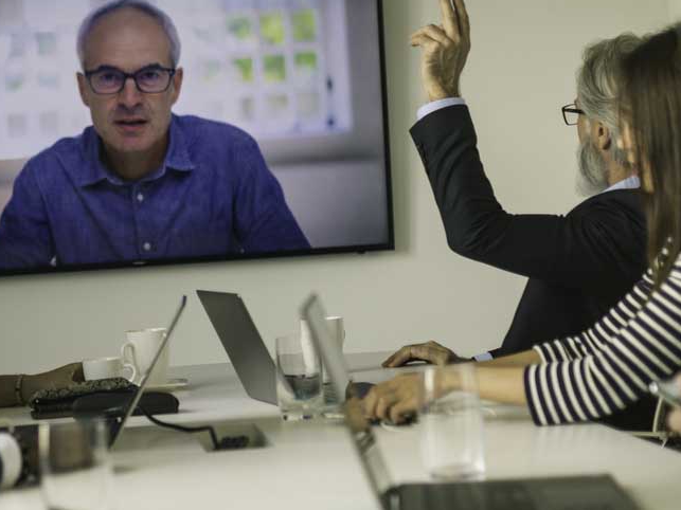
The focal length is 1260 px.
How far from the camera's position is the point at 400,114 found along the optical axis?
13.6 ft

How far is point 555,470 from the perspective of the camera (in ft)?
5.15

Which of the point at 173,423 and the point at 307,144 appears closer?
the point at 173,423

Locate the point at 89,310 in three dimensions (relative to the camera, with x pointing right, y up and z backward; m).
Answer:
(-0.83, -0.19, -4.20)

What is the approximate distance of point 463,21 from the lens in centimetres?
240

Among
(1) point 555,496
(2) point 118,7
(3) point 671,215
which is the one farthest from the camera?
(2) point 118,7

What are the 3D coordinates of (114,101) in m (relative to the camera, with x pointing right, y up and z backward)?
(-0.73, 0.50, -4.14)

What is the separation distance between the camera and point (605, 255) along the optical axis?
8.72 ft

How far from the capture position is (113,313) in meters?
4.19

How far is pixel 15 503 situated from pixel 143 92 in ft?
8.87

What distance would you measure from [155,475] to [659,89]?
971 millimetres

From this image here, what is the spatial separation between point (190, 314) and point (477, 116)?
1.17 meters

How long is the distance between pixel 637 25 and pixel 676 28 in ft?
7.31

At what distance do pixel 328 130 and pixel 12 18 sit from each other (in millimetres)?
1081

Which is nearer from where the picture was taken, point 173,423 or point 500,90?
point 173,423

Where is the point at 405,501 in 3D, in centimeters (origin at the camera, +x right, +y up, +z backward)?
(7, -26, -134)

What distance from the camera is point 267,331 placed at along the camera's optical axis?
13.7 ft

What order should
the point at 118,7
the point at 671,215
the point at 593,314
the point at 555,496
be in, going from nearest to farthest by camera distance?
the point at 555,496
the point at 671,215
the point at 593,314
the point at 118,7

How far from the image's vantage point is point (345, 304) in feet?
13.8

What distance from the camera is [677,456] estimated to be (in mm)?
1631

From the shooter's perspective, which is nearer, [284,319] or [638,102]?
[638,102]

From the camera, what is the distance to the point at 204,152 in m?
4.14

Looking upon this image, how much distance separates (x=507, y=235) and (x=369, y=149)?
64.4 inches
